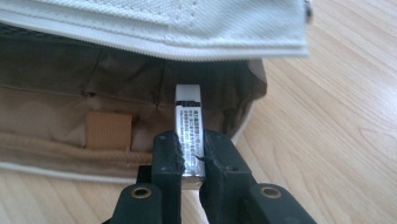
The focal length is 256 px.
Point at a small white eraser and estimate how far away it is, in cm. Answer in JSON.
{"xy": [189, 128], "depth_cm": 9.7}
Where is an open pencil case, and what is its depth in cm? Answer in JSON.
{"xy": [124, 32], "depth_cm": 8.8}
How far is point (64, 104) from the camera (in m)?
0.154
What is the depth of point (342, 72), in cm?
17.3
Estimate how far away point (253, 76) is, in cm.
13.6
